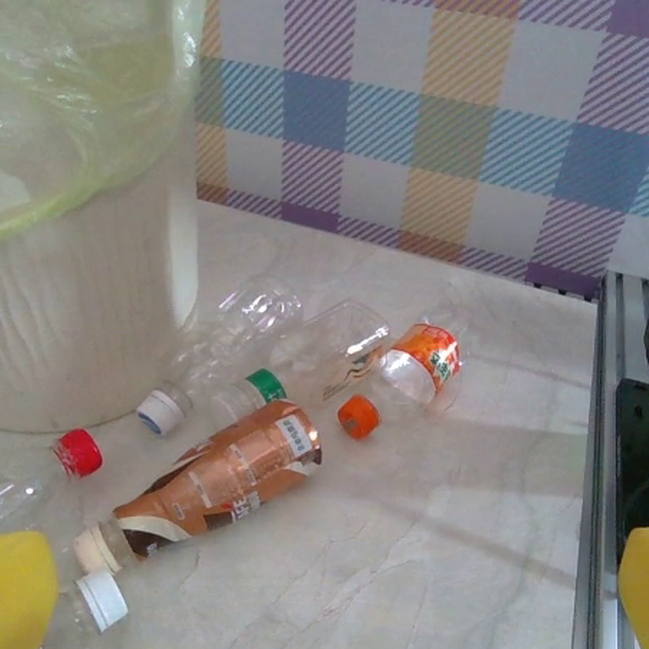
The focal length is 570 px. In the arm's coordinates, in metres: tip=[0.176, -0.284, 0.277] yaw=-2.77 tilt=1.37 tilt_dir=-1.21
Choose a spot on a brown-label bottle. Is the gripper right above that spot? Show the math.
Brown-label bottle: pixel (219, 475)
Spot straight below the gripper: below the picture
Error right in the picture ≈ -0.061 m
Error up in the picture ≈ 0.179 m
Picture right, in the arm's axes = (cos(yaw), sin(yaw)) = (cos(-2.77), sin(-2.77)) = (-0.932, -0.363)
Picture up, in the arm's axes = (-sin(yaw), cos(yaw)) = (0.363, -0.932)
Move = error right × picture right + error up × picture up = -0.061 × (-0.932, -0.363) + 0.179 × (0.363, -0.932) = (0.122, -0.145) m
New position = tip + move = (0.176, -0.284) + (0.122, -0.145) = (0.298, -0.429) m
Length of the move = √(0.122² + (-0.145)²) = 0.189 m
Lined up (within 0.02 m)? 0.189 ≥ 0.02, so no
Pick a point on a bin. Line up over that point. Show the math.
Bin: pixel (25, 317)
Spot straight below the gripper: below the picture
Error right in the picture ≈ -0.188 m
Error up in the picture ≈ 0.241 m
Picture right, in the arm's axes = (cos(yaw), sin(yaw)) = (cos(-2.77), sin(-2.77)) = (-0.932, -0.363)
Picture up, in the arm's axes = (-sin(yaw), cos(yaw)) = (0.363, -0.932)
Move = error right × picture right + error up × picture up = -0.188 × (-0.932, -0.363) + 0.241 × (0.363, -0.932) = (0.263, -0.156) m
New position = tip + move = (0.176, -0.284) + (0.263, -0.156) = (0.439, -0.440) m
Length of the move = √(0.263² + (-0.156)²) = 0.306 m
Lined up before moving (within 0.02 m)? 0.306 ≥ 0.02, so no
